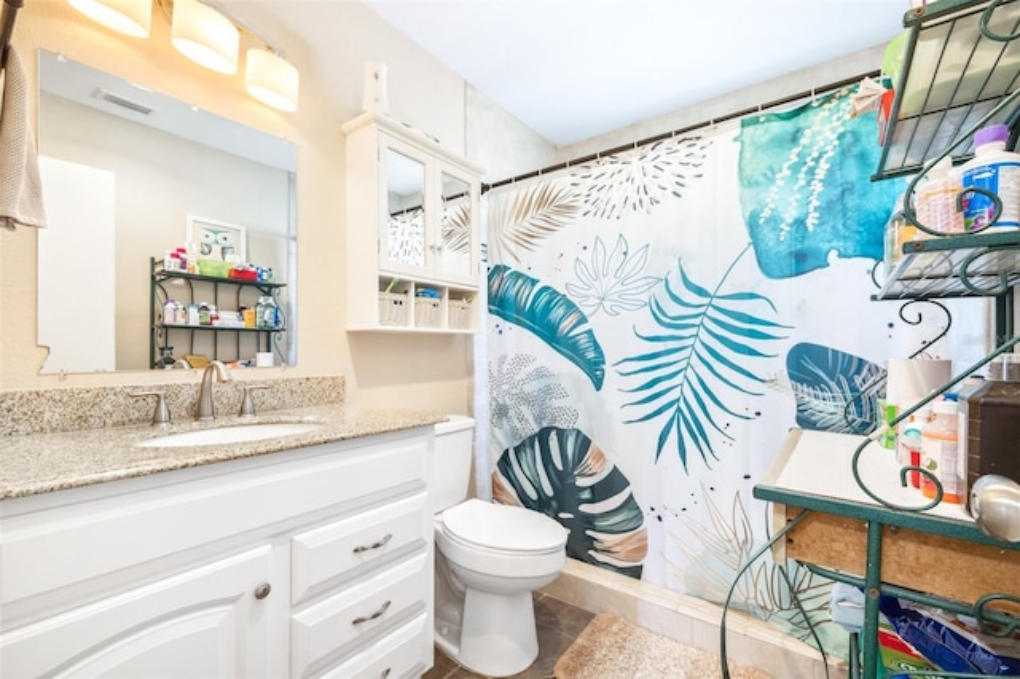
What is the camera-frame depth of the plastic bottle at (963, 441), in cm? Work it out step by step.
Opposite edges: (976, 376), (958, 502)
Real span parallel to the image plane: about 17.1 cm
Span in pixels = sqrt((976 - 958)^2 + (502 - 376)^2) = 127 px
Focal length: about 440 px
Depth = focal length * real span / span in pixels = 440 * 17.1 / 127 = 59.2 cm
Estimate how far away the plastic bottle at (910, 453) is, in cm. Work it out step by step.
Opposite edges: (921, 408), (913, 488)
Real span parallel to the image plane: about 14.0 cm
Span in pixels = sqrt((921 - 913)^2 + (488 - 408)^2) = 80 px
Depth = focal length * real span / span in pixels = 440 * 14.0 / 80 = 77.0 cm
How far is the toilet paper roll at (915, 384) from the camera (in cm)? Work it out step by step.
Opposite edges: (887, 375), (952, 375)
Real span parallel to the image plane: about 13.9 cm
Span in pixels = 952 - 887 = 65 px
Depth = focal length * real span / span in pixels = 440 * 13.9 / 65 = 94.1 cm
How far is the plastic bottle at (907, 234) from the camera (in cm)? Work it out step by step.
Opposite edges: (902, 193), (886, 275)
Real span parallel to the image plane: about 16.5 cm
Span in pixels = sqrt((902 - 886)^2 + (275 - 193)^2) = 84 px
Depth = focal length * real span / span in pixels = 440 * 16.5 / 84 = 86.4 cm
